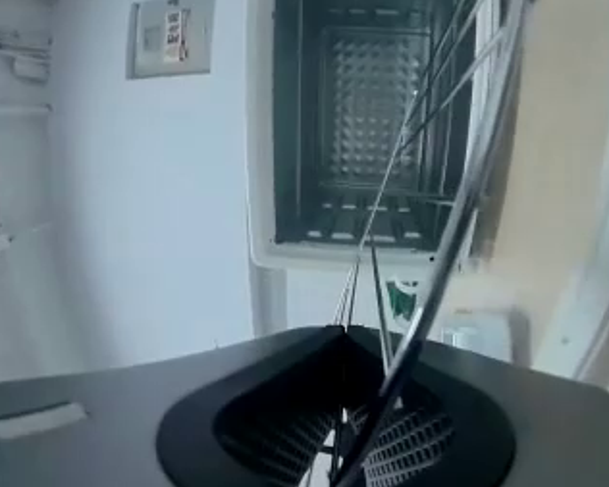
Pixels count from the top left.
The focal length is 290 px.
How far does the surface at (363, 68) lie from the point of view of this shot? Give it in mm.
437mm.
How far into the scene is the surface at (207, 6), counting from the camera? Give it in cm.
Approximately 111.7cm.
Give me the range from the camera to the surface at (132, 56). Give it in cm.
Estimated at 130.7cm.
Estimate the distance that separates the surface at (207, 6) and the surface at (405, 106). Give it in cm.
I'd say 130.3cm.
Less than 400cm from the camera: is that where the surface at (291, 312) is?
yes
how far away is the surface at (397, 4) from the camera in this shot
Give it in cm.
Close to 28.1cm.
